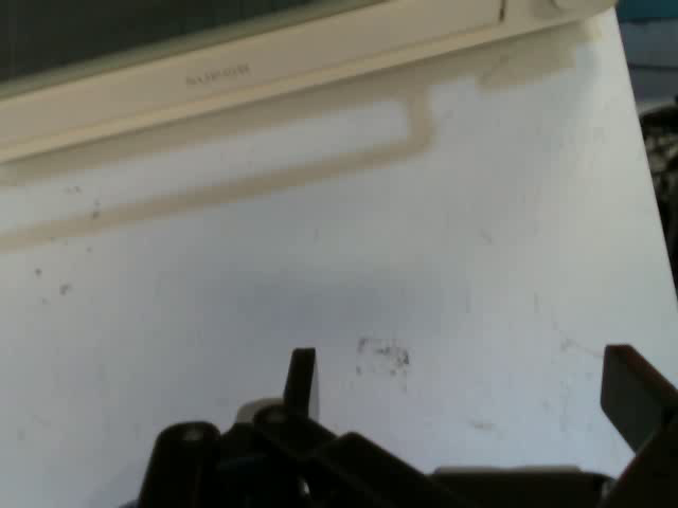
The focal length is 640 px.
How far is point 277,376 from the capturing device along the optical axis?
0.371m

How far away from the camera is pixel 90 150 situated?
0.412 metres

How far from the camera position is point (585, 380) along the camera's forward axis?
0.346m

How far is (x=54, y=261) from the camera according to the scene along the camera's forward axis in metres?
0.405

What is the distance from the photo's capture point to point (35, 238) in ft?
1.343
